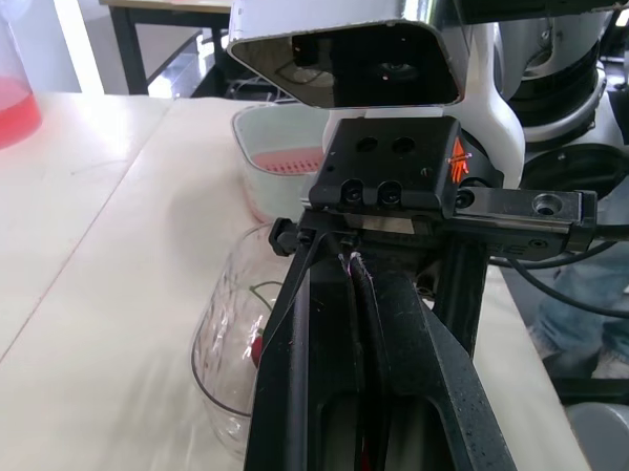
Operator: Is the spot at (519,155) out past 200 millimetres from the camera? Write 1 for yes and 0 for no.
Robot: 0
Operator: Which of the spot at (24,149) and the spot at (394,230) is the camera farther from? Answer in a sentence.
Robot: Of the spot at (24,149) and the spot at (394,230), the more distant from the viewpoint is the spot at (24,149).
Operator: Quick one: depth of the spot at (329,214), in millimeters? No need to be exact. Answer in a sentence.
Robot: The spot at (329,214) has a depth from the camera of 119 millimetres.
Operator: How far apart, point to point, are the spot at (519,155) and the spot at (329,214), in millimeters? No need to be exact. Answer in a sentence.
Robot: The distance of the spot at (519,155) from the spot at (329,214) is about 68 millimetres.
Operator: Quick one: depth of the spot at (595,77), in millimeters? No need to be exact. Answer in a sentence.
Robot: Looking through the camera, the spot at (595,77) is about 226 millimetres away.
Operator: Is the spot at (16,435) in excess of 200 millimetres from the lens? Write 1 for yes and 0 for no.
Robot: 1
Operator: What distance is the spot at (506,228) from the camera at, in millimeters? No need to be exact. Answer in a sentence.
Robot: The spot at (506,228) has a depth from the camera of 114 millimetres.
